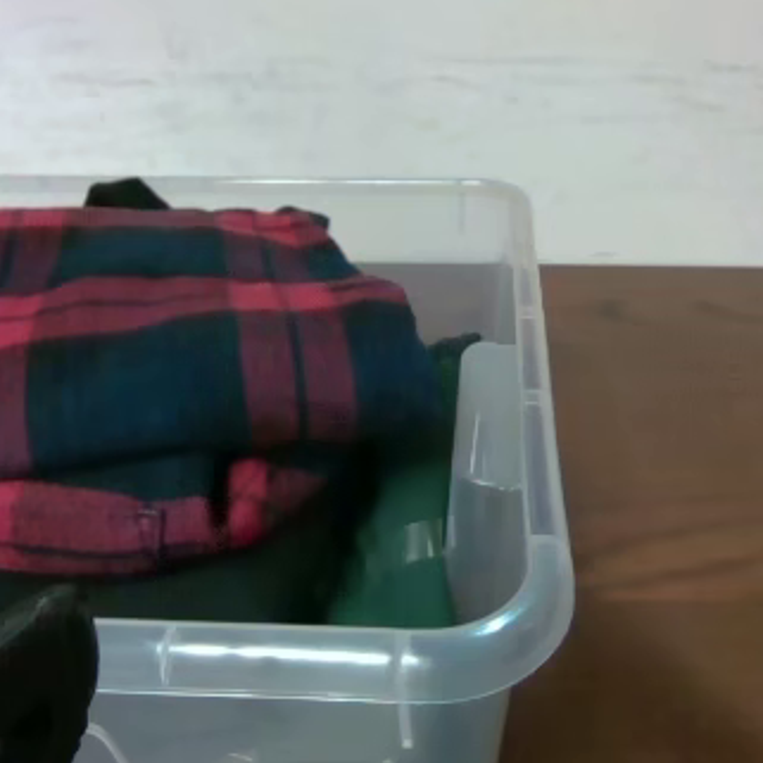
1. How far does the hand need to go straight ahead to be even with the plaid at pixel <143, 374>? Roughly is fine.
4 in
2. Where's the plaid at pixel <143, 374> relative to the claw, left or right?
Left
